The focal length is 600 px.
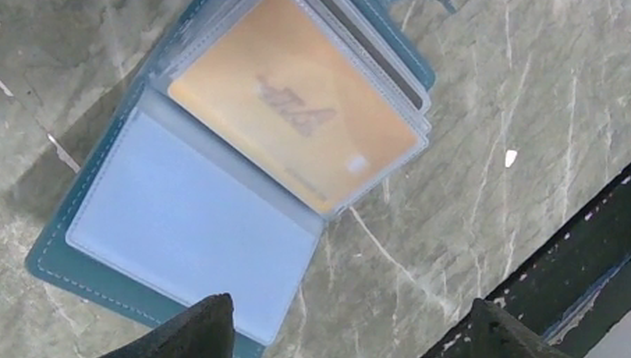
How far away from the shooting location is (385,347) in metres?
0.324

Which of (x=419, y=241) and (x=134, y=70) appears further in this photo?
(x=419, y=241)

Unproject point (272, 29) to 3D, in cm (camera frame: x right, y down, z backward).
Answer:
(-1.4, -5.0, -21.2)

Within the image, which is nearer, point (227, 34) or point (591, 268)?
point (227, 34)

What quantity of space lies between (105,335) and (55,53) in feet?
0.362

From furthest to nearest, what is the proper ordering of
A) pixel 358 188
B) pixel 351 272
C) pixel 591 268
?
pixel 591 268 > pixel 351 272 > pixel 358 188

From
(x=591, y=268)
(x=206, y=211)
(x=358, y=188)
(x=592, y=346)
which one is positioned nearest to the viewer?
(x=206, y=211)

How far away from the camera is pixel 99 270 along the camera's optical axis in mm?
206

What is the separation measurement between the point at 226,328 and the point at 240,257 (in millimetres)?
95

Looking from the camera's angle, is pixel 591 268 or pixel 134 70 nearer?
pixel 134 70

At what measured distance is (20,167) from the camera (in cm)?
21.6

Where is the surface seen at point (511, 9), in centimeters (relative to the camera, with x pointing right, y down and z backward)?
(9.6, -8.3, -29.4)

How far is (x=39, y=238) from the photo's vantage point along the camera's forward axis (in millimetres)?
202

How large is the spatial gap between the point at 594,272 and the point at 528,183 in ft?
0.356

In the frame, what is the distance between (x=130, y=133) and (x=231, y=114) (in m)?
0.036

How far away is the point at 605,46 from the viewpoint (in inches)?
13.12

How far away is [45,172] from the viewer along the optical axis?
0.220 meters

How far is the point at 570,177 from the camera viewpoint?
1.162ft

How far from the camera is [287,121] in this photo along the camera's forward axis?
0.765 feet

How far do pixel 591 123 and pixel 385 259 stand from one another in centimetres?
15.4

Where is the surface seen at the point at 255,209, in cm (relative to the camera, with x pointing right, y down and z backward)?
(-2.3, 1.3, -24.2)

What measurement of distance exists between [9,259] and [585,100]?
299 mm

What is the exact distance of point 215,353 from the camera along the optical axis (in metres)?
0.132
